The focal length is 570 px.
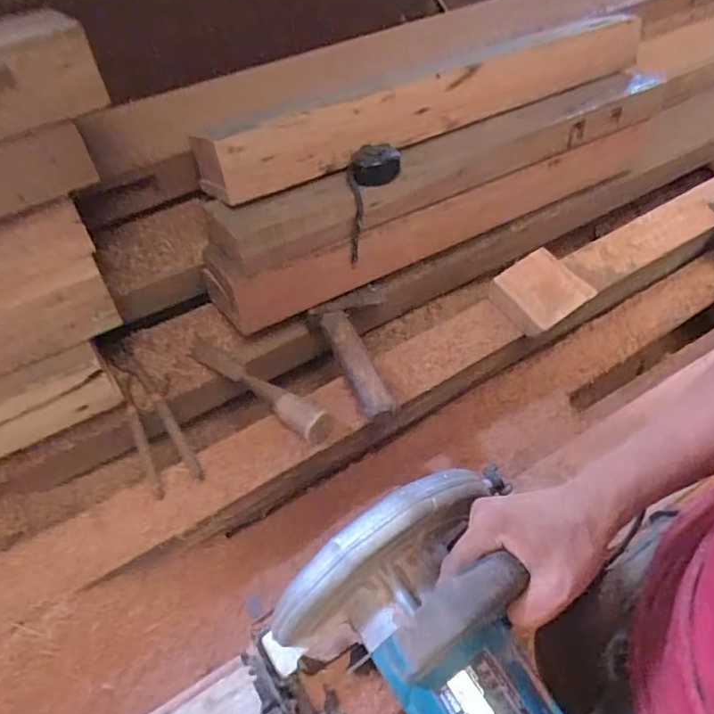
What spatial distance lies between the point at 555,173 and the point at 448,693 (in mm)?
756

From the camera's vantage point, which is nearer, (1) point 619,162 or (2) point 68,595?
(2) point 68,595

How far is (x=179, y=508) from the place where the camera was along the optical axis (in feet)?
2.029

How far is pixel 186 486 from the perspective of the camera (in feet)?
2.056

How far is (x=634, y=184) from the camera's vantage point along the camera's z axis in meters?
1.090

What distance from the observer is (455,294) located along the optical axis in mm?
999

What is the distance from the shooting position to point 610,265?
33.91 inches

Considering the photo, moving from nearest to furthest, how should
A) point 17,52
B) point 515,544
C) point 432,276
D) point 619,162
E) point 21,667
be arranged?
point 515,544 < point 17,52 < point 21,667 < point 432,276 < point 619,162

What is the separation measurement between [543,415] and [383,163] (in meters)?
0.406

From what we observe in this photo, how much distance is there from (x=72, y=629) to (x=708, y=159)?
139.2 cm

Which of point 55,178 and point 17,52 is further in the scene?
point 55,178

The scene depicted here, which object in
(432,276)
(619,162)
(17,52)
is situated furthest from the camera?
(619,162)

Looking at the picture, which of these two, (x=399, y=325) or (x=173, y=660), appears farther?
(x=399, y=325)

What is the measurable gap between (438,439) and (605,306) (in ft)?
1.276

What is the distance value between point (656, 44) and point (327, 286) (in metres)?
0.965

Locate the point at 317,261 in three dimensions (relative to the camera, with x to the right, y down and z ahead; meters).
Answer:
(-0.049, -0.120, 0.715)

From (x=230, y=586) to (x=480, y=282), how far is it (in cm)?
65.1

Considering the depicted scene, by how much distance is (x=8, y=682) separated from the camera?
0.552 m

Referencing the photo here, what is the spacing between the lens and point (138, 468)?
0.777 metres

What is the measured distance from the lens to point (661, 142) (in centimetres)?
103.8

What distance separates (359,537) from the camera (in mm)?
404

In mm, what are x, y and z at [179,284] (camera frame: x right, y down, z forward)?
(-237, -97, 763)

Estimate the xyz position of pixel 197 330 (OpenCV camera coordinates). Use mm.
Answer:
(-218, -36, 777)
